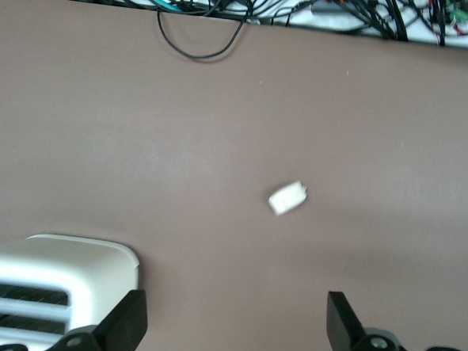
1. What's the distance from the claw tips to the white toaster seen at (x=63, y=273)? Use a full sentence.
The Euclidean distance from the gripper fingertips to the white toaster seen at (x=63, y=273) is 0.361 metres.
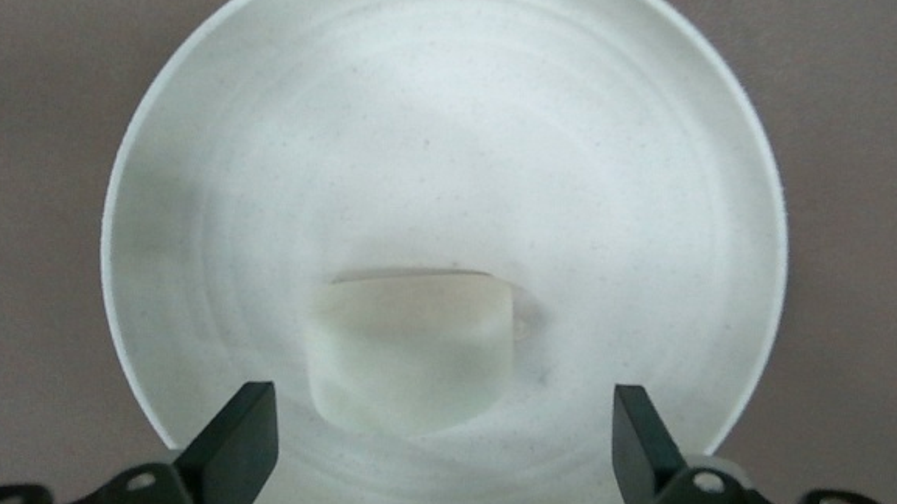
2. What's the distance from the claw tips to the plate seen at (x=446, y=111)? Use a full sentence.
The Euclidean distance from the gripper fingertips to the plate seen at (x=446, y=111) is 0.090 metres.
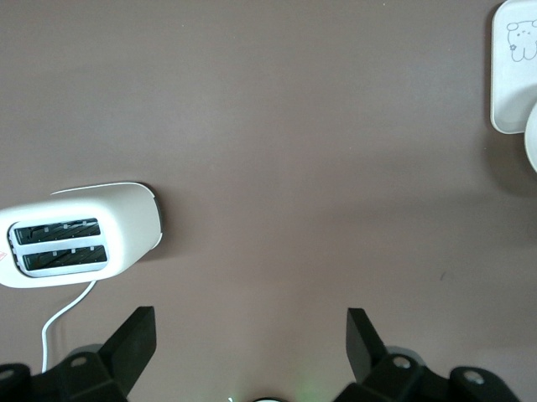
3. What's the distance from the claw tips to the toaster seen at (x=80, y=237)? Use a full sentence.
The Euclidean distance from the gripper fingertips to the toaster seen at (x=80, y=237) is 0.431 metres.
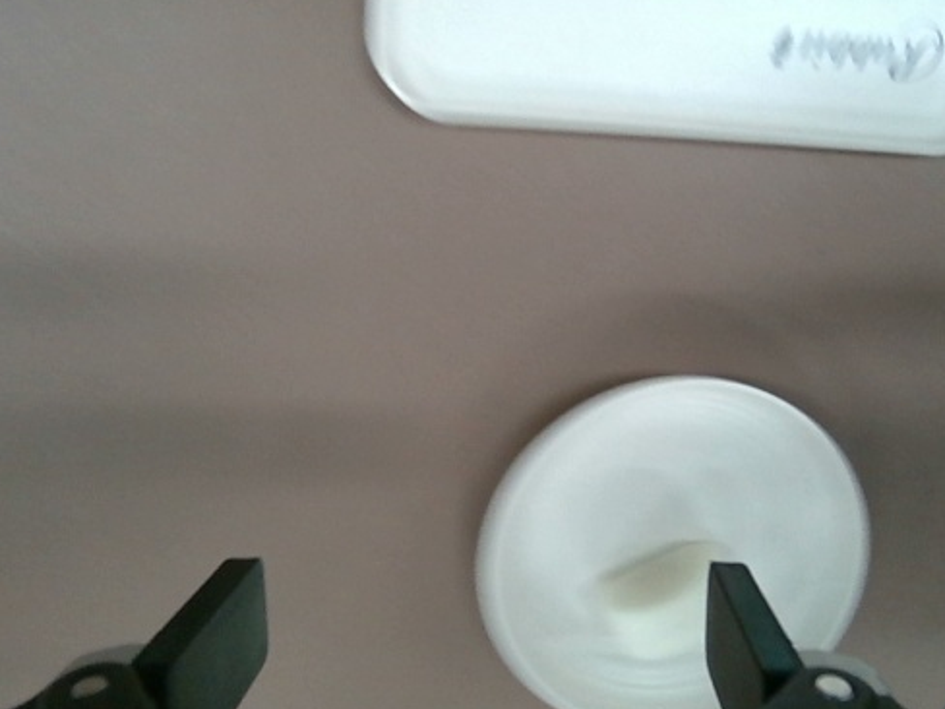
4. What's the distance from the claw tips to the plate seen at (x=781, y=475)? Use a full sentence.
The Euclidean distance from the gripper fingertips to the plate seen at (x=781, y=475) is 0.272 metres.
